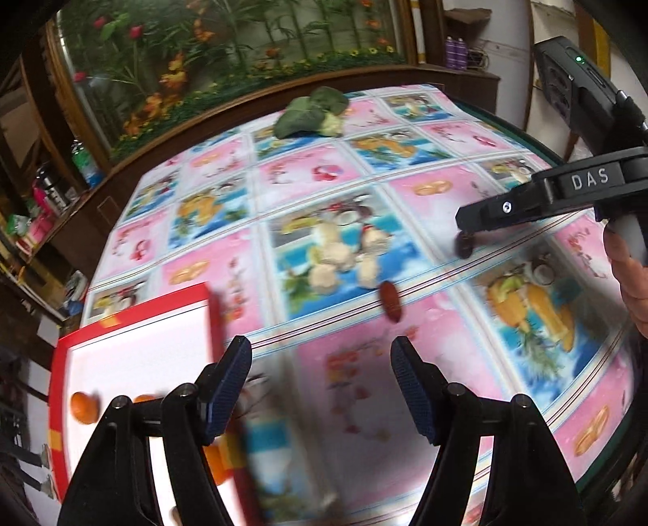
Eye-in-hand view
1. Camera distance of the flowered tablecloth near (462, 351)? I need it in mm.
144 mm
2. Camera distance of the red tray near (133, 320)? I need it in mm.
191 mm
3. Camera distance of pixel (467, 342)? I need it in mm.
147 mm
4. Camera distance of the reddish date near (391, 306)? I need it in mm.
175 mm
